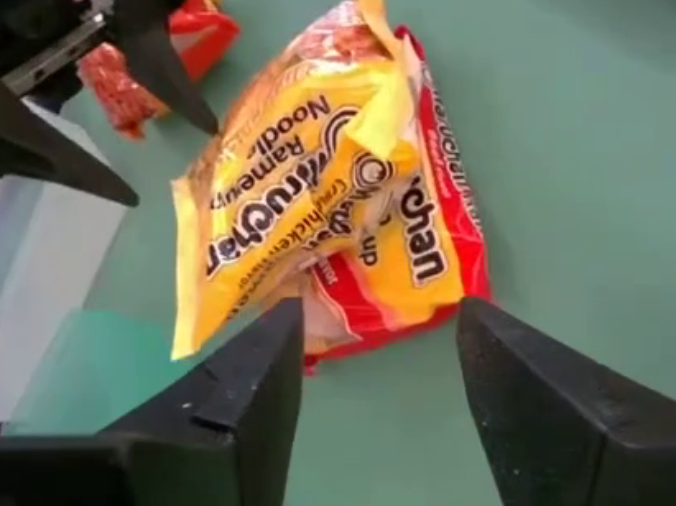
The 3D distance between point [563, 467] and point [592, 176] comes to 15.5 centimetres.
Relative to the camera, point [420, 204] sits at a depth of 21.2 centimetres.
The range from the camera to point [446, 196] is 21.4 centimetres.
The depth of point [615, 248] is 18.8 centimetres.
